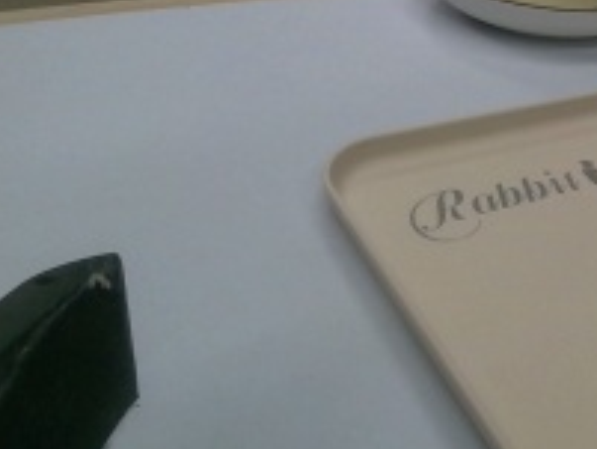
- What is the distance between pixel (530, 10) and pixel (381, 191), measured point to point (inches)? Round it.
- 7 inches
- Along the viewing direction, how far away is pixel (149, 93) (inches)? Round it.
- 15 inches
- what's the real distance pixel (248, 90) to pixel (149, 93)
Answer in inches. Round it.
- 2 inches
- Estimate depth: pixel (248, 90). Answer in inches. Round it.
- 15 inches
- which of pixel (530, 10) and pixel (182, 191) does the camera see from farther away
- Pixel (530, 10)
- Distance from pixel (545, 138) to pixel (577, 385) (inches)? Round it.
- 6 inches
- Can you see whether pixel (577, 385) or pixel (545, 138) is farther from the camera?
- Pixel (545, 138)
